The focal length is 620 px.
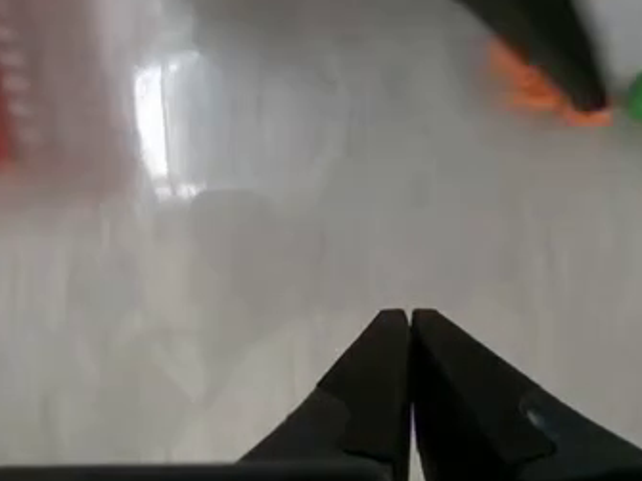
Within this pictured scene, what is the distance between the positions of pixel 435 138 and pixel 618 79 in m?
0.050

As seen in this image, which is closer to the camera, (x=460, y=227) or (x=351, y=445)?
(x=351, y=445)

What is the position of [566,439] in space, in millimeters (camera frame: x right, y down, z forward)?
(25, 20, 61)

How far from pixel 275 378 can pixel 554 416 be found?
0.366 ft

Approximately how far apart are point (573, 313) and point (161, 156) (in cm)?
11.7

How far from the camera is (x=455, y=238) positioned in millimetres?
163

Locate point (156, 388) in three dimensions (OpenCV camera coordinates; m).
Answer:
(-0.044, 0.040, 0.170)

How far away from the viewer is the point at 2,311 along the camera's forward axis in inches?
6.55

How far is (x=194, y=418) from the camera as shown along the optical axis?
6.75 inches

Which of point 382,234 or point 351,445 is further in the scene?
point 382,234

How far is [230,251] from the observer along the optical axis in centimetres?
16.4

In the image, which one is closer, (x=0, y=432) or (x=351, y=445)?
(x=351, y=445)

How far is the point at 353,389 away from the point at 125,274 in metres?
0.106

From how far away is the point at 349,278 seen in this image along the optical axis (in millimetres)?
165

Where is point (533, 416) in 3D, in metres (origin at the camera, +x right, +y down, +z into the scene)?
(0.023, 0.019, 0.067)

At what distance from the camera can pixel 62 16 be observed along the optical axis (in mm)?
153

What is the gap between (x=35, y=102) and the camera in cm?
15.7

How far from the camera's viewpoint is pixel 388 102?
0.514ft

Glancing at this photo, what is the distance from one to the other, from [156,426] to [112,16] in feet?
0.352

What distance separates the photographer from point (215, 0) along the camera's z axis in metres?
0.152

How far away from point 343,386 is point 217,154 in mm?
96
